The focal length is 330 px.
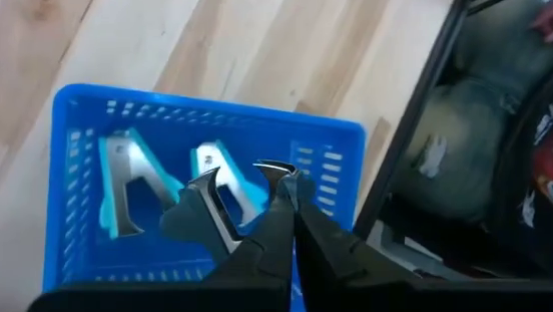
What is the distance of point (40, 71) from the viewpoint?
0.588 feet

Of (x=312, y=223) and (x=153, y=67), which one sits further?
(x=153, y=67)

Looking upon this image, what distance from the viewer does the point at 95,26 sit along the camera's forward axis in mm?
192

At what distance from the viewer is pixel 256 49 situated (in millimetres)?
258

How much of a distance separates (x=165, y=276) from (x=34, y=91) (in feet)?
0.452

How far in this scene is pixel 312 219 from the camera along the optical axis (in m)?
0.088

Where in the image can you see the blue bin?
(90,112)

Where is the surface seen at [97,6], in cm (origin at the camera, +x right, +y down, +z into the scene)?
(-10.9, -9.1, 19.1)

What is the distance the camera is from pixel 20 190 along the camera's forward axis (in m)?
0.181

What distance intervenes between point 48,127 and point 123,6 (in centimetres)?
8.8

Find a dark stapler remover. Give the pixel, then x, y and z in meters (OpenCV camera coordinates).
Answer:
(202,205), at (-0.034, 0.023, 0.150)

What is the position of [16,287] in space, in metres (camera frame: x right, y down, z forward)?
(-0.155, 0.078, 0.185)

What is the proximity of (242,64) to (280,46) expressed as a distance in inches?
1.54

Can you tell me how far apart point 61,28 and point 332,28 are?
8.47 inches

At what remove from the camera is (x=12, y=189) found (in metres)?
0.179

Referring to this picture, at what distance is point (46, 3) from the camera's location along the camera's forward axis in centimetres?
17.7

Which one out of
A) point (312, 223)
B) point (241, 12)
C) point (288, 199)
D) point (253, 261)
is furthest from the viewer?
point (241, 12)

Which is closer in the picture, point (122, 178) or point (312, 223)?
point (312, 223)

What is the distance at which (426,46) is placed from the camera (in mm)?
372
